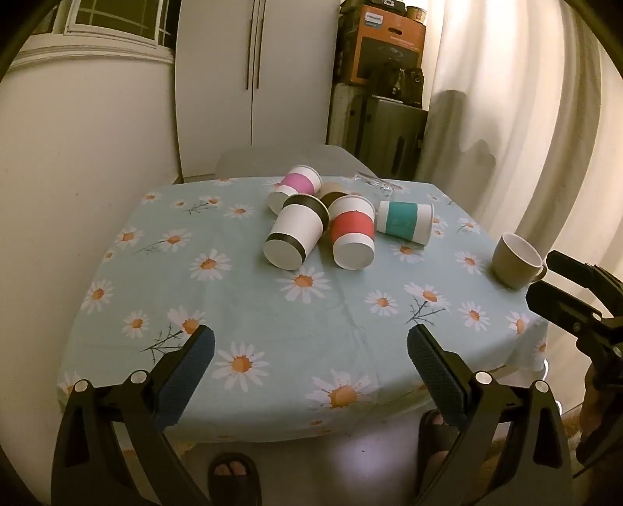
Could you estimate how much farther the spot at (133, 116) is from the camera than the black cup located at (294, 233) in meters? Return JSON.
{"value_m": 0.410}
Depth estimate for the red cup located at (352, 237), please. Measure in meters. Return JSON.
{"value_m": 0.301}
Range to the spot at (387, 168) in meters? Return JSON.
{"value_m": 1.186}
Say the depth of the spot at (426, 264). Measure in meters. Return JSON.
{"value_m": 0.356}
